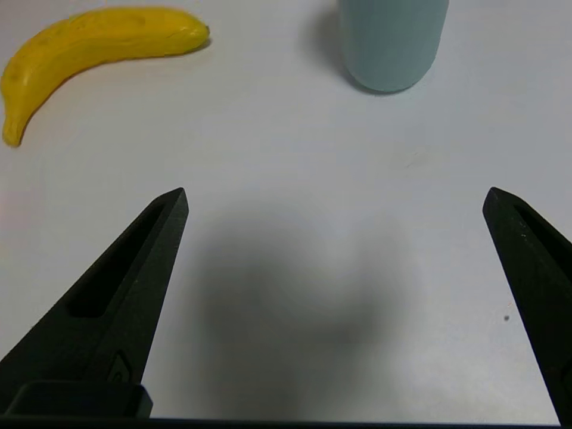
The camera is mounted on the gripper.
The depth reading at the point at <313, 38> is 32.0 centimetres.
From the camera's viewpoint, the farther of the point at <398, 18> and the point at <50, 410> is the point at <398, 18>.
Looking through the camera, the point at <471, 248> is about 23.9 centimetres away.
